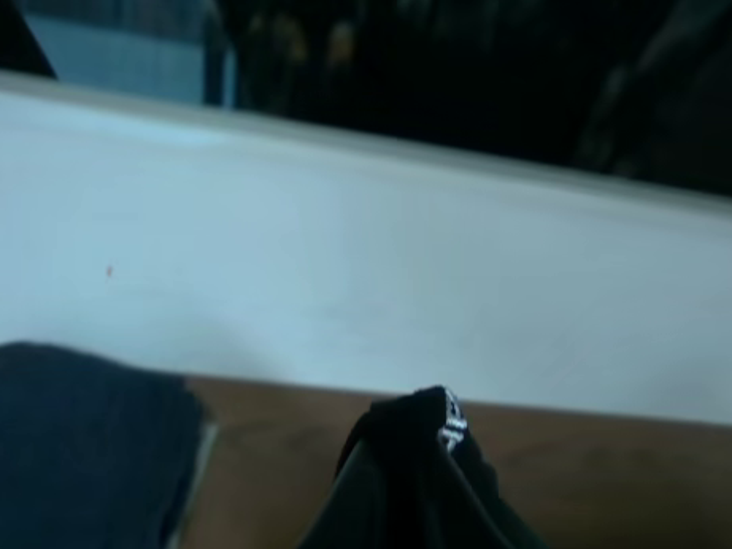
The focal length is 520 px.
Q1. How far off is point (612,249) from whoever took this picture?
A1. 63.9 centimetres

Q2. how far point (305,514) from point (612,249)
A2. 49.9 centimetres

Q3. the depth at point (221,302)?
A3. 67.6 centimetres

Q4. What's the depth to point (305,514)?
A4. 61.2 centimetres

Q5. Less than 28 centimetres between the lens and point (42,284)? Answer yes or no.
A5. no

